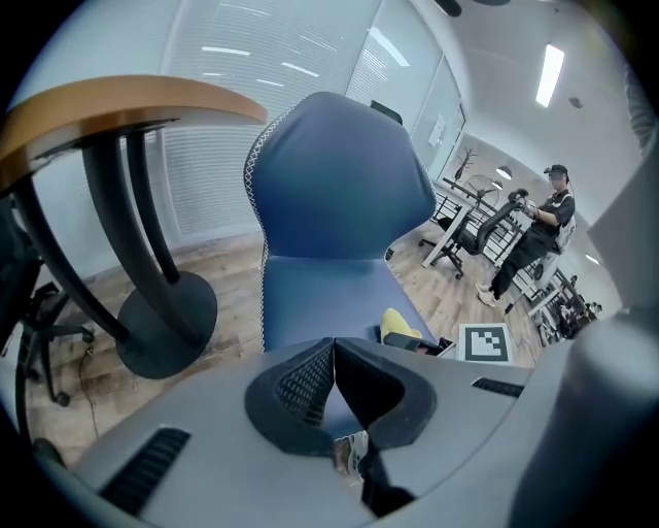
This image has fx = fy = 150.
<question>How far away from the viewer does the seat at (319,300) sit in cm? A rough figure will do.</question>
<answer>32 cm.</answer>
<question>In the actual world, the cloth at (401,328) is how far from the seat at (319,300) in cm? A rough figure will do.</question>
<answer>17 cm.</answer>
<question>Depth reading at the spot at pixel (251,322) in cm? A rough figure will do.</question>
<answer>63 cm.</answer>
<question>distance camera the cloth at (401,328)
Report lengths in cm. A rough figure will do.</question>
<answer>25 cm.</answer>
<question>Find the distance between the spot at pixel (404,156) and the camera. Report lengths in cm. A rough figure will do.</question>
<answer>32 cm.</answer>
